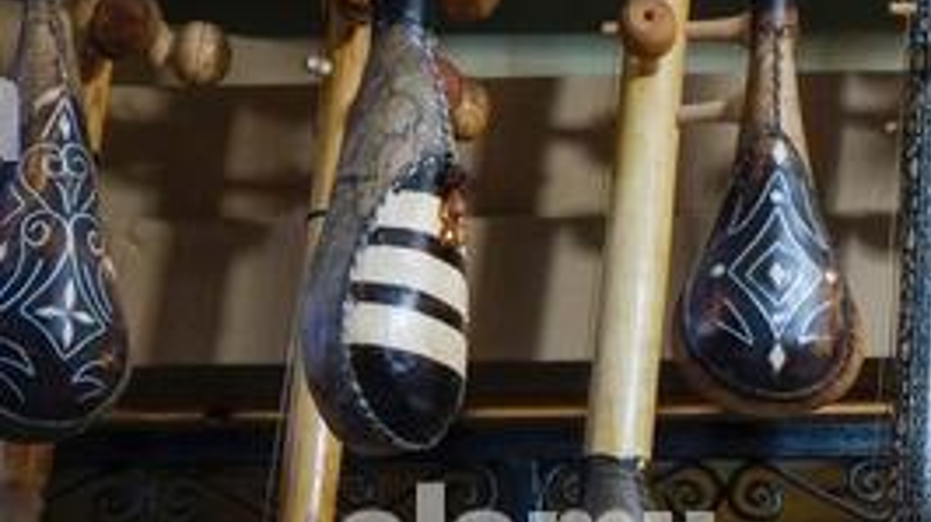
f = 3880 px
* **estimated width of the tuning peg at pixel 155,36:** 0.03 meters
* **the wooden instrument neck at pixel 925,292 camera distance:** 2.41 meters
